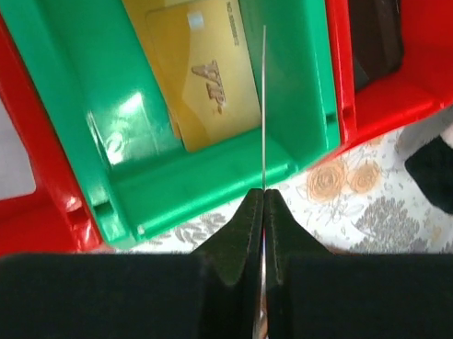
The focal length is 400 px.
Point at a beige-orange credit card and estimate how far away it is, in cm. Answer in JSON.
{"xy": [197, 30], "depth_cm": 22.3}
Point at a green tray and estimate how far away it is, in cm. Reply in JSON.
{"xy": [151, 185], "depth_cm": 22.7}
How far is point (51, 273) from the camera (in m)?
0.033
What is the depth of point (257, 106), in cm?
25.7
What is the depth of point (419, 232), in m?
0.405
